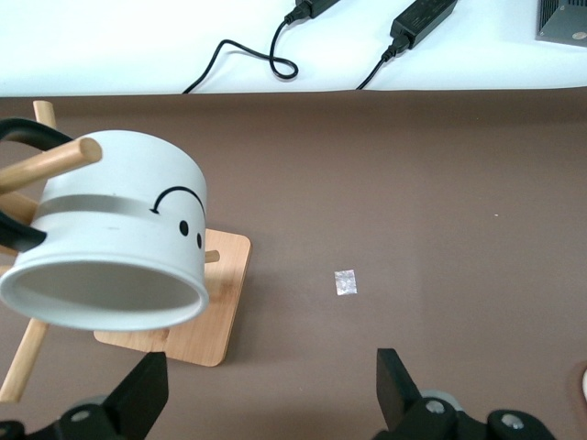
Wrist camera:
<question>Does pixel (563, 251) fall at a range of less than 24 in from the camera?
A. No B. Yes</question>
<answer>B</answer>
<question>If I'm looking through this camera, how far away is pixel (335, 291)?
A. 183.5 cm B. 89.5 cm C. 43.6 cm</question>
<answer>C</answer>
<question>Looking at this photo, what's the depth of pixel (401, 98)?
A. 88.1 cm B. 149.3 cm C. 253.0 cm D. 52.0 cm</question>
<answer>D</answer>
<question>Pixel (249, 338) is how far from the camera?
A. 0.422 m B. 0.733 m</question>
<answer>A</answer>
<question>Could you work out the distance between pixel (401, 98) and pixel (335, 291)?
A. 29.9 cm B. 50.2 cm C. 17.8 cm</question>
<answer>A</answer>
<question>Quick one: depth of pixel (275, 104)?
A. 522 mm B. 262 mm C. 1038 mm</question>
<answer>A</answer>
